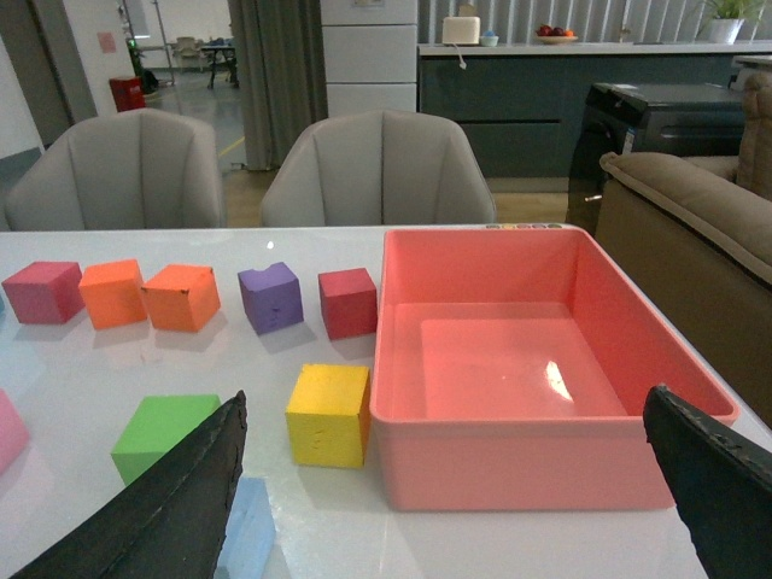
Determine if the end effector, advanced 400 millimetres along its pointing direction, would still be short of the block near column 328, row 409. no
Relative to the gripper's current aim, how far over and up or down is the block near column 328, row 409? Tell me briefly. Translate 55 millimetres to the left and 199 millimetres down.
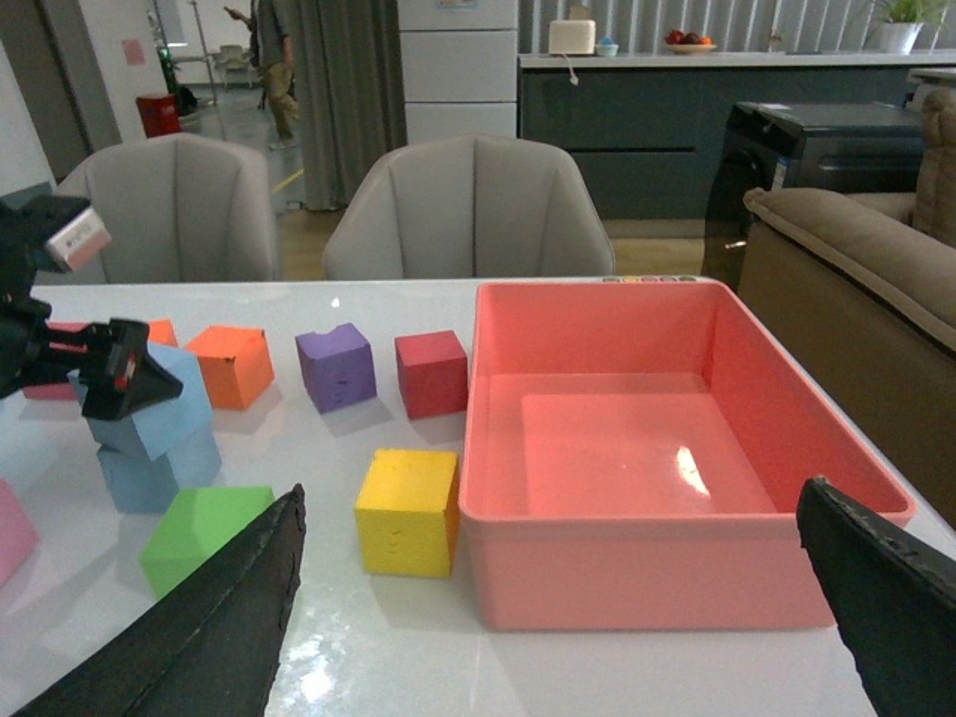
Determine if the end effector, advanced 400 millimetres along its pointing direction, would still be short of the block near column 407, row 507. no
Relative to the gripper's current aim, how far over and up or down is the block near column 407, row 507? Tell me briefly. Translate 55 millimetres to the left and 199 millimetres down.
